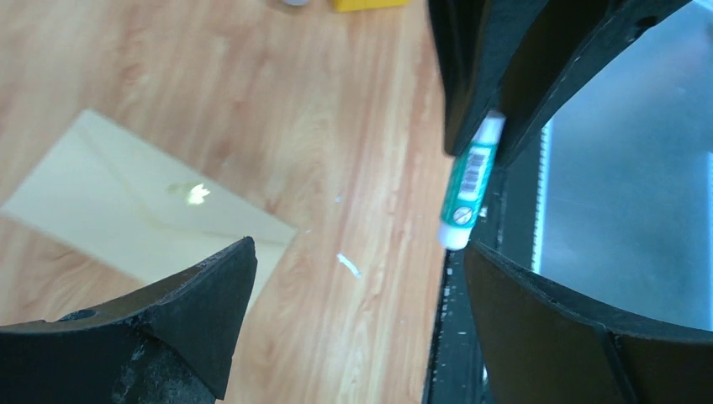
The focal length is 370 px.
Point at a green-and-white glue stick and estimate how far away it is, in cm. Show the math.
Location: (468, 172)
Edges: (451, 174), (486, 184)
Size in pixels = sqrt((486 - 451)^2 + (184 - 174)^2) = 36 px
Real size: about 1.8 cm
Depth = focal length * real size / size in pixels = 370 * 1.8 / 36 = 18.5 cm
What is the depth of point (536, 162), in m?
0.483
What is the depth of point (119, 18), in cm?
34.6
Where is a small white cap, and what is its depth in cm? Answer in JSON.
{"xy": [454, 236], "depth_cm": 19.8}
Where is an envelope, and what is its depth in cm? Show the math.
Location: (110, 195)
Edges: (118, 270), (181, 163)
Size in pixels = sqrt((181 - 118)^2 + (270 - 163)^2) = 124 px
Real size: about 11.0 cm
Depth = focal length * real size / size in pixels = 370 * 11.0 / 124 = 32.8 cm
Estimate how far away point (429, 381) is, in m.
0.401
